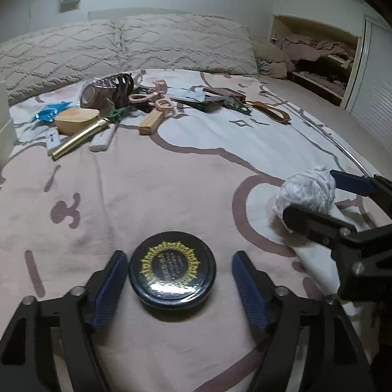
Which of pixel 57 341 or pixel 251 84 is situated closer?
pixel 57 341

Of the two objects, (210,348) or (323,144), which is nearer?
(210,348)

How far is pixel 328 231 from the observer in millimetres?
89

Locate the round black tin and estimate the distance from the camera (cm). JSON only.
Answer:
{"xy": [173, 268], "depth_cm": 8.9}

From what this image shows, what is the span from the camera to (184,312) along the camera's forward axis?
0.085 metres

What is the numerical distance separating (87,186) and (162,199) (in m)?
0.068

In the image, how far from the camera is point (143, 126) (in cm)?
20.3

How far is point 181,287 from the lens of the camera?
3.26 inches

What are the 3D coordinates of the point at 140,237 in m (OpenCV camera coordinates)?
(-0.035, 0.027, 0.114)

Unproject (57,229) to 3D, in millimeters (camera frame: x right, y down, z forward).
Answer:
(-100, 23, 105)

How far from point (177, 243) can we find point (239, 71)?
89.5 centimetres

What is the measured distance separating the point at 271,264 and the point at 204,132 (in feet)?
0.565

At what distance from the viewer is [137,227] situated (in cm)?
11.9

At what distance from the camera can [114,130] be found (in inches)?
8.14

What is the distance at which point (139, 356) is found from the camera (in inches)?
2.49

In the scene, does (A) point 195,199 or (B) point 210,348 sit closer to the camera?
(B) point 210,348

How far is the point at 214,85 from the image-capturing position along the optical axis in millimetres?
432

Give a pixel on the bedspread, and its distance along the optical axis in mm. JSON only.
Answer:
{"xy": [150, 181], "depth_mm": 152}

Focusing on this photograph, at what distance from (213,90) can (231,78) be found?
226 mm
